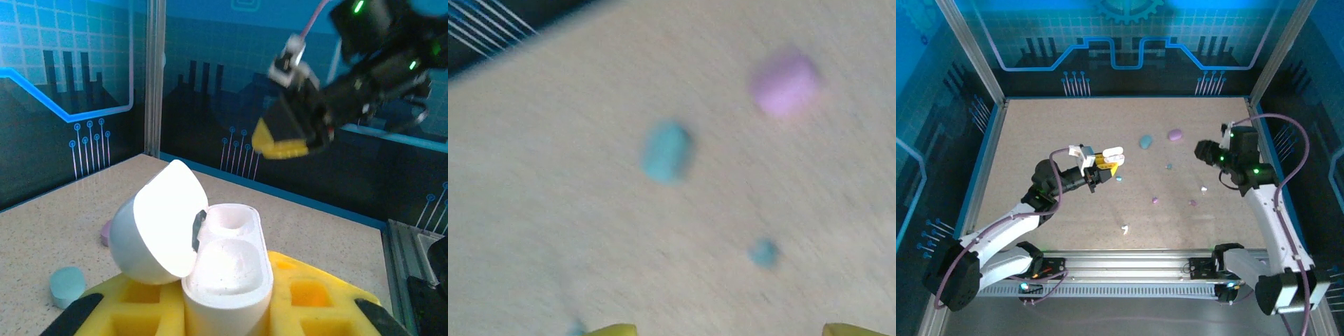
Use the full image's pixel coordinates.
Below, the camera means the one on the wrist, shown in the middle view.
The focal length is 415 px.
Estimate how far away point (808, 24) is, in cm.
39.4
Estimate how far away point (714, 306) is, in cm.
35.1
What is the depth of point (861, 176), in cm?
32.7
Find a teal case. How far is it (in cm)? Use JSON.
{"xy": [667, 151], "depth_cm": 39.4}
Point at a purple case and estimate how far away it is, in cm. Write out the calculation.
Location: (785, 84)
Edge pixels: (759, 107), (809, 58)
Apparent size = √((809 − 759)² + (107 − 58)²) = 70 px
Real size ≈ 5.9 cm
Distance from the camera = focal length × real size ÷ apparent size = 415 × 5.9 ÷ 70 = 35.0 cm
